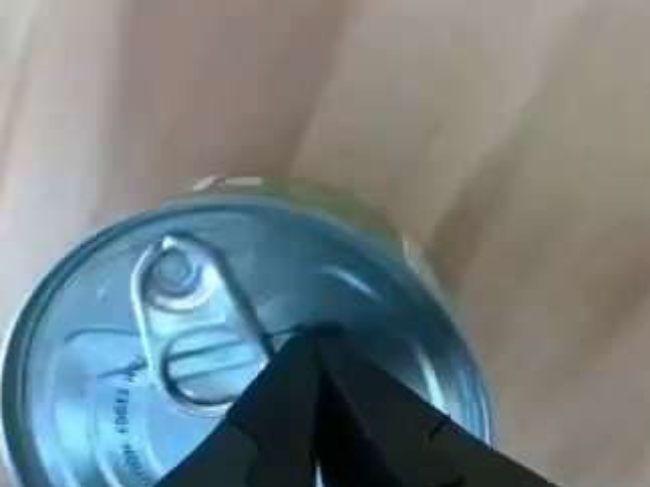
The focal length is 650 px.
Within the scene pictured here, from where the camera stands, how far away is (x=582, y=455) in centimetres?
14.1

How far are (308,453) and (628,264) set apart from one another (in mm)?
86

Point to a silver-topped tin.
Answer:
(228, 381)

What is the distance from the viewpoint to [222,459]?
6.3 cm

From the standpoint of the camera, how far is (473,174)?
0.124m

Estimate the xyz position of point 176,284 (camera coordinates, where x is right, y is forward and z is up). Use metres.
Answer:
(-0.026, 0.113, -0.007)

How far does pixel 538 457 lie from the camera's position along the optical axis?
14.2 cm

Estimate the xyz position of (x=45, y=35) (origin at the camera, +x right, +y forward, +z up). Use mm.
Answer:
(-54, 121, 40)

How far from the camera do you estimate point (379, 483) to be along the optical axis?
7.0cm

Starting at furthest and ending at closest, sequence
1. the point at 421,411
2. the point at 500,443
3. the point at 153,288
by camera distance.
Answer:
the point at 500,443
the point at 153,288
the point at 421,411

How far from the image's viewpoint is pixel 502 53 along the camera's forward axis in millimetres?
117

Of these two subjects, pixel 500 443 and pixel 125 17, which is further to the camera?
pixel 500 443

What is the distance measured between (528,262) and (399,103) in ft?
0.128

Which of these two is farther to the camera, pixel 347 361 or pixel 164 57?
pixel 164 57

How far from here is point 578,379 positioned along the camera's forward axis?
0.444ft

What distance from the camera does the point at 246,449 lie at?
0.217 ft

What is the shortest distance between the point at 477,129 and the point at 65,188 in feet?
0.268

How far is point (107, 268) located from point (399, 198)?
0.056 meters
